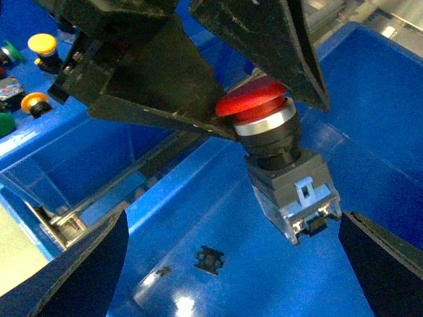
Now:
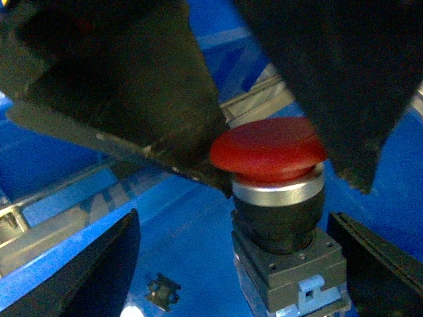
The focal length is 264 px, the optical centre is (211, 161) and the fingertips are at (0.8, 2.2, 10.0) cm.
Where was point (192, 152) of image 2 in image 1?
[204, 113]
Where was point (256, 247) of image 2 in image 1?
[263, 170]
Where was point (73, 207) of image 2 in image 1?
[121, 202]
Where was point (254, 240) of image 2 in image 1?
[261, 166]
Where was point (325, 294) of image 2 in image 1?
[318, 190]
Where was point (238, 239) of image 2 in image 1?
[251, 172]
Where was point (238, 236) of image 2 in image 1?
[251, 169]
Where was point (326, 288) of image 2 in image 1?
[317, 186]
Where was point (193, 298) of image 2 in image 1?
[236, 260]
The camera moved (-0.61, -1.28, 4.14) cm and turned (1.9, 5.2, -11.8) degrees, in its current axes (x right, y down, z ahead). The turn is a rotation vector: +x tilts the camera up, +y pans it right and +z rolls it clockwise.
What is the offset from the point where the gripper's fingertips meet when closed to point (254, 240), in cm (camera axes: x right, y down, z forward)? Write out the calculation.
In image 1: (261, 166)
Lens distortion: small
Corrected for the turn = (261, 166) rotated by (-1.9, -5.2, 11.8) degrees = (234, 182)
Disparity in y = 182 - 240 = -58 px
Pixels from centre = 182 - 161 = 21 px
Depth = (focal length × move down - pixels from centre × move ahead) / disparity = (264 × (-1.28) - 21 × 4.14) / (-58) = (-337.92 - 86.94) / (-58) = -424.86 / (-58) = 7.3 cm
Right of the camera = (x - centre x) × depth / focal length = (254 - 211) × 7.3 / 264 = 1.2 cm
Down from the camera = (y - centre y) × depth / focal length = (240 - 161) × 7.3 / 264 = 2.2 cm
Offset = (right, down, depth) - fingertips = (1.2, 2.2, 7.3) - (0.8, 2.2, 10.0) = (0.4, 0.0, -2.7) cm
Between the fingers? maybe
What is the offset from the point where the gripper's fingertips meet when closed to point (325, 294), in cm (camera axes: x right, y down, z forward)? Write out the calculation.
In image 1: (318, 190)
Lens distortion: small
Corrected for the turn = (318, 190) rotated by (-1.9, -5.2, 11.8) degrees = (283, 216)
Disparity in y = 216 - 294 = -78 px
Pixels from centre = 216 - 161 = 55 px
Depth = (focal length × move down - pixels from centre × move ahead) / disparity = (264 × (-1.28) - 55 × 4.14) / (-78) = (-337.92 - 227.7) / (-78) = -565.62 / (-78) = 7.3 cm
Right of the camera = (x - centre x) × depth / focal length = (325 - 211) × 7.3 / 264 = 3.2 cm
Down from the camera = (y - centre y) × depth / focal length = (294 - 161) × 7.3 / 264 = 3.7 cm
Offset = (right, down, depth) - fingertips = (3.2, 3.7, 7.3) - (0.8, 2.2, 10.0) = (2.4, 1.5, -2.7) cm
Between the fingers? maybe
